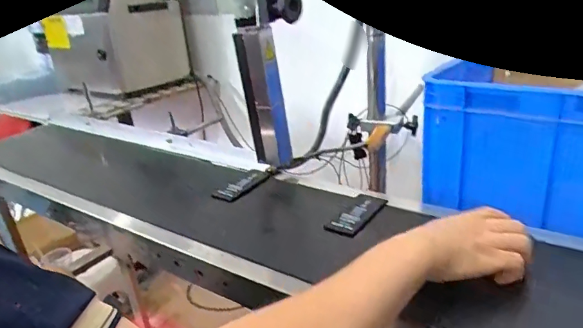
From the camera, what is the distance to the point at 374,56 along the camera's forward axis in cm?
89.3

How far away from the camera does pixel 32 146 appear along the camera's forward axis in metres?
1.037

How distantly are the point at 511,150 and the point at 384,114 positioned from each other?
0.295 metres

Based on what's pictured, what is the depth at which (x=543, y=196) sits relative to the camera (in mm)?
679

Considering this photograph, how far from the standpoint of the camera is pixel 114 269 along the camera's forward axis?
1541 mm

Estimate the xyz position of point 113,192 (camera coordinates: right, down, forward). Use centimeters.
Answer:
(-49.7, 8.0, 129.0)

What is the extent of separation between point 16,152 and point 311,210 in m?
0.696

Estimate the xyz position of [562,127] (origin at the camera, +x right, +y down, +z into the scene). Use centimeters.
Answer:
(37.3, -5.0, 63.7)

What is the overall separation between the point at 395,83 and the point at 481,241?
2.147ft

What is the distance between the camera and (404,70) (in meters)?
1.053

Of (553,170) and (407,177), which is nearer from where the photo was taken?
(553,170)

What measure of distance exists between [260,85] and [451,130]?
310mm

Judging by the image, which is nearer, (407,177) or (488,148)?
(488,148)

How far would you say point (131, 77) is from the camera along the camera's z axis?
1352 mm

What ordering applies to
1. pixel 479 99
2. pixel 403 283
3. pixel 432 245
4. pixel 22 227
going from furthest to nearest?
pixel 22 227
pixel 479 99
pixel 432 245
pixel 403 283

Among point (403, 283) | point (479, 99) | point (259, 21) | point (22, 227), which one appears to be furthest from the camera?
point (22, 227)

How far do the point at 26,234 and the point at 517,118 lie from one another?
141.9 centimetres

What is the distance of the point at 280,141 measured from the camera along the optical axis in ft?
2.334

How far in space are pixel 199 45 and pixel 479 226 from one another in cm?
127.3

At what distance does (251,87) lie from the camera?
0.682 meters

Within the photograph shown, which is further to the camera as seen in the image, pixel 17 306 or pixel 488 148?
pixel 488 148

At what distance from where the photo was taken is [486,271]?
0.438m

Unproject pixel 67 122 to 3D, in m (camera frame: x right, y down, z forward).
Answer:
(-0.585, -0.109, 1.209)
